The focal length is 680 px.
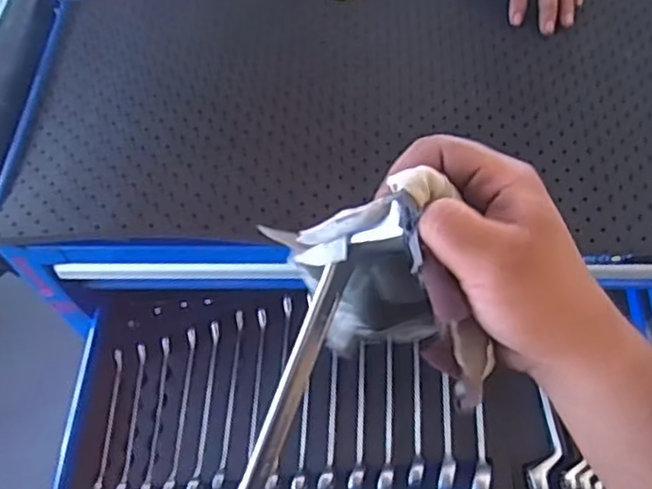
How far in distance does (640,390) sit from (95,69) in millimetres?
649

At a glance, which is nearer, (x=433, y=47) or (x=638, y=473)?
(x=638, y=473)

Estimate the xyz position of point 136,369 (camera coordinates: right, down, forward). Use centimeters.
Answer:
(-19.9, 13.3, 74.0)

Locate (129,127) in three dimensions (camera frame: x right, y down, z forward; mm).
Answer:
(-186, -111, 687)

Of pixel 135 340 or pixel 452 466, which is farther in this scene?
pixel 135 340

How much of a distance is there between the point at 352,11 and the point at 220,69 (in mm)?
166

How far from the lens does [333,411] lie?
2.274 feet

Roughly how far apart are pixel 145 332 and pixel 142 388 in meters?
0.064

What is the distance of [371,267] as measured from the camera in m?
0.343

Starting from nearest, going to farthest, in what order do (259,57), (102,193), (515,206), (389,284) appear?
1. (515,206)
2. (389,284)
3. (102,193)
4. (259,57)

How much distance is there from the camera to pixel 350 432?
2.228 ft

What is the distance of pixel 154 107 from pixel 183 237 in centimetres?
16.5

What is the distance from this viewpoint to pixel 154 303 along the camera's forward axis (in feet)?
2.582

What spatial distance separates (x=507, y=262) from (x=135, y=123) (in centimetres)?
50.1

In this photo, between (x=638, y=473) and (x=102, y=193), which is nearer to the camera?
(x=638, y=473)

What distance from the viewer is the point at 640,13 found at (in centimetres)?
74.8

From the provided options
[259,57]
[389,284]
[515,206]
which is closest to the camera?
[515,206]

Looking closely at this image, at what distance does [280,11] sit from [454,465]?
0.517 m

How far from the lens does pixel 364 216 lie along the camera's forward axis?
304 mm

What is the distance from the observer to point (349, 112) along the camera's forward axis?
0.699 meters

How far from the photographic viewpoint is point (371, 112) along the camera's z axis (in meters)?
0.695

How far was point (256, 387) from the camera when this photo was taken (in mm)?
715

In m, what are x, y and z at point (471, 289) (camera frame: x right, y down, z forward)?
(0.063, 0.020, 0.289)
